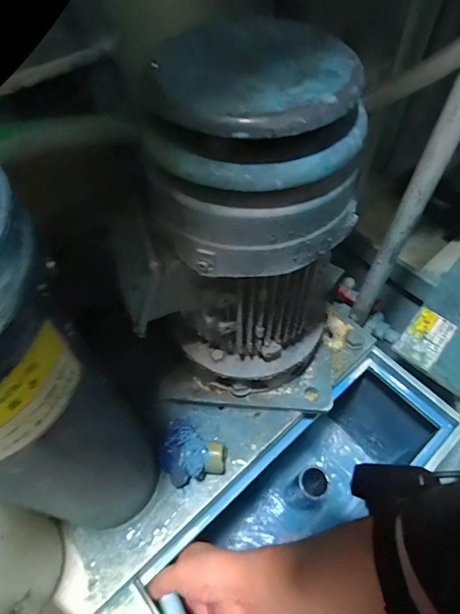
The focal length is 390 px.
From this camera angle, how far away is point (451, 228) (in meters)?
0.810

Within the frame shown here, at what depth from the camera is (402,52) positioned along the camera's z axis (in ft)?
1.720

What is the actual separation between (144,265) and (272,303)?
12.2 cm

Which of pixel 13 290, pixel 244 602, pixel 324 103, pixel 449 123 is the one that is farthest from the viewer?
pixel 244 602

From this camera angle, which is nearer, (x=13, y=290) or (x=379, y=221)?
(x=13, y=290)

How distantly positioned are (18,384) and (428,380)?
520 millimetres

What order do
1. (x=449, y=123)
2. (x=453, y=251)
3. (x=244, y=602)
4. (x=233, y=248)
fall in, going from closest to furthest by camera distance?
(x=233, y=248) < (x=449, y=123) < (x=244, y=602) < (x=453, y=251)

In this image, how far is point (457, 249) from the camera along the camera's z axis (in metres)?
0.756

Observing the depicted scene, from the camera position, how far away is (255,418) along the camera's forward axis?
0.493 m

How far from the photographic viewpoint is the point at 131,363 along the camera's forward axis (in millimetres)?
519

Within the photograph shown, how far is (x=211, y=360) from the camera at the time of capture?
456mm

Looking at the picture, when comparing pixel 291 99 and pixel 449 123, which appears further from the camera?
pixel 449 123

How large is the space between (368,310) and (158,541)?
40.9cm

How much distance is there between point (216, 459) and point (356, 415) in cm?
43.2

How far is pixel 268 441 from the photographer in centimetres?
47.7

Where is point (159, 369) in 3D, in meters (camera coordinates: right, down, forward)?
(-0.095, 0.084, 0.523)

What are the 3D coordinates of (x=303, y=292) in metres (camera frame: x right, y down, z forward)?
(0.070, -0.014, 0.371)

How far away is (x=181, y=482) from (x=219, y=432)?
7.3 centimetres

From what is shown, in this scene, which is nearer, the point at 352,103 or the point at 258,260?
the point at 352,103

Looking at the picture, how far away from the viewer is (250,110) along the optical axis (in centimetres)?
22.2

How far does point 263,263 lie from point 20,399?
0.185 m

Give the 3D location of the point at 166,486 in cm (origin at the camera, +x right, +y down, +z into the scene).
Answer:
(-7.3, 20.5, 44.2)

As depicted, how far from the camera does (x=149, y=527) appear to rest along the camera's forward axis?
42.3 cm
